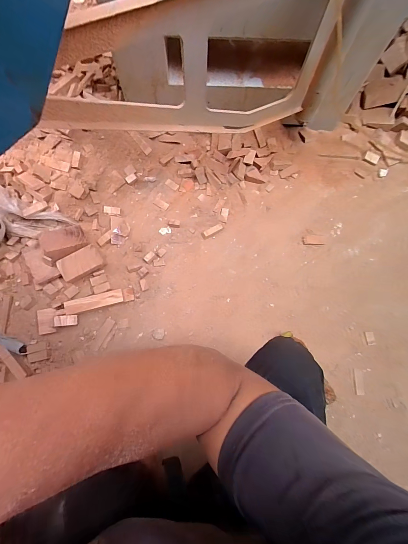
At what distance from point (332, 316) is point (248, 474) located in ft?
2.42

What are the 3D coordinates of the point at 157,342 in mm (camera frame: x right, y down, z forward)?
(-145, 220, 812)

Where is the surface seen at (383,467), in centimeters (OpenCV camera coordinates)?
(51.8, 56.5, 75.4)

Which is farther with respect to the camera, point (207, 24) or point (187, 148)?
point (187, 148)

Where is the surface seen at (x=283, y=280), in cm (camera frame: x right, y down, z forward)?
(26.7, 2.9, 88.3)

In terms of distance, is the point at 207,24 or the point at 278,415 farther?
the point at 207,24

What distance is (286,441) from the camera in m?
0.20

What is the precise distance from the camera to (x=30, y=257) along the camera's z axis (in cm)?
83.6

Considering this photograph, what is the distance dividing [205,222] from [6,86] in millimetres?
867

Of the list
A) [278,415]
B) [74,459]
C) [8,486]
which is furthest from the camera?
[278,415]

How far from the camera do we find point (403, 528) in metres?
0.15

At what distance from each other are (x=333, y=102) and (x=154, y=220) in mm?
697

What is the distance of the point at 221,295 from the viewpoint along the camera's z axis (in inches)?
34.12

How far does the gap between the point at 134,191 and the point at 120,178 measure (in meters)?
0.07

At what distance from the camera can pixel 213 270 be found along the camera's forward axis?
90.0 cm

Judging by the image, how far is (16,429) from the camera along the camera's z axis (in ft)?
0.40

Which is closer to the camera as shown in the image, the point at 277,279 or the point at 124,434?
the point at 124,434

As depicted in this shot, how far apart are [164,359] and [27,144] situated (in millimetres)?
1004

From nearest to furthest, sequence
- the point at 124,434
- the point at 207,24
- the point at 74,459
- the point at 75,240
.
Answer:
the point at 74,459, the point at 124,434, the point at 207,24, the point at 75,240

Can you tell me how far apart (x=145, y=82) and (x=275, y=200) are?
56.9 cm

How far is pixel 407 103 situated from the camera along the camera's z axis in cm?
91.7

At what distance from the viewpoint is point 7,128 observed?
0.312 ft

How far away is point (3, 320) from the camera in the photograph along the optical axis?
2.740 feet
